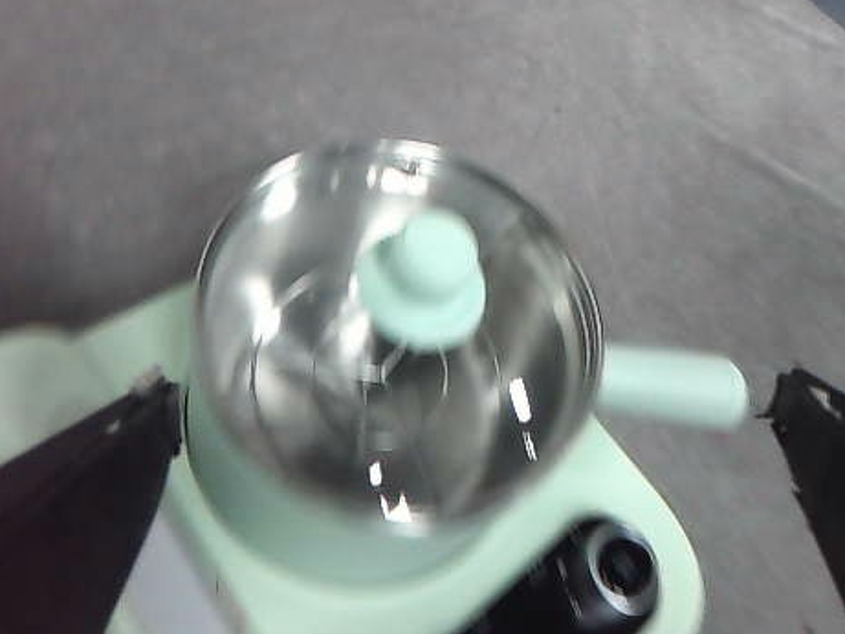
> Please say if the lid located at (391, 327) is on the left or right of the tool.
left
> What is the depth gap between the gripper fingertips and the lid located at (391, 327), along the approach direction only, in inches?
6.0
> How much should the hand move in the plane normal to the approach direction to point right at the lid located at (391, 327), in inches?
left by 1.3 and down by 2.9
